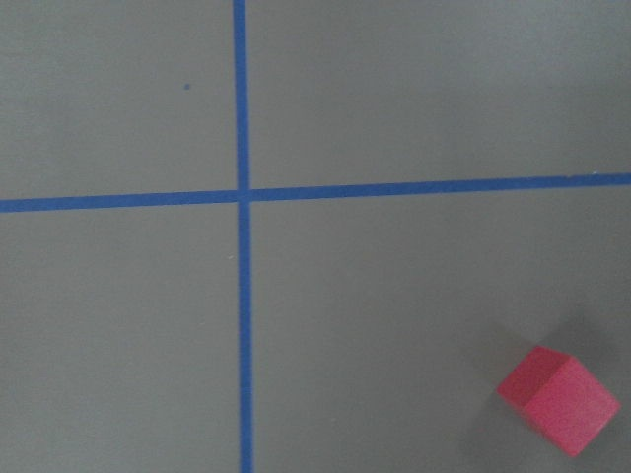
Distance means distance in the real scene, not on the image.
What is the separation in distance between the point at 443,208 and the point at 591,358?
0.570 feet

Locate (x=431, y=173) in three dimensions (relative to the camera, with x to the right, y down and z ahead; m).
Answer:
(0.096, -0.054, 0.380)

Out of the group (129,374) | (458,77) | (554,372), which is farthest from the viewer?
(458,77)

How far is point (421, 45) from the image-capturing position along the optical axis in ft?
1.27

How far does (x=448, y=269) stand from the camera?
14.81 inches

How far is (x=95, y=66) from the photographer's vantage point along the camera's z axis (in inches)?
14.75

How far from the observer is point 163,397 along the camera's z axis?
361 millimetres

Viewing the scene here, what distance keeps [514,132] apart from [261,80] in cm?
21.6

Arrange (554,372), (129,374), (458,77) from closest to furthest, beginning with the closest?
(554,372) < (129,374) < (458,77)

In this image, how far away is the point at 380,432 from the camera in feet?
1.20

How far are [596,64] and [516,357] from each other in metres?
0.26

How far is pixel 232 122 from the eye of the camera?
37.6cm

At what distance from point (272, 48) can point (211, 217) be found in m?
0.15

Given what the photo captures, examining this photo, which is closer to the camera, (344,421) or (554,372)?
(554,372)

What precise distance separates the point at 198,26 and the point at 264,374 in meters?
0.29

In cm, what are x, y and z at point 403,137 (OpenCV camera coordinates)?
(7.4, -8.4, 38.1)

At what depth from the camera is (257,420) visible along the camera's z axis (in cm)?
36.3

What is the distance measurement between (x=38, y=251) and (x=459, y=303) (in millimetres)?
341

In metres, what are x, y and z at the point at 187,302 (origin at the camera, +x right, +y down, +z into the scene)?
(-0.102, 0.051, 0.366)

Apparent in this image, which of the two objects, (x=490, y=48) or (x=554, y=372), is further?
(x=490, y=48)

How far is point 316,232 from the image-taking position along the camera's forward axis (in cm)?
37.4

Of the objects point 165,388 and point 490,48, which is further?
point 490,48

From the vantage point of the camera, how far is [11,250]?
363mm
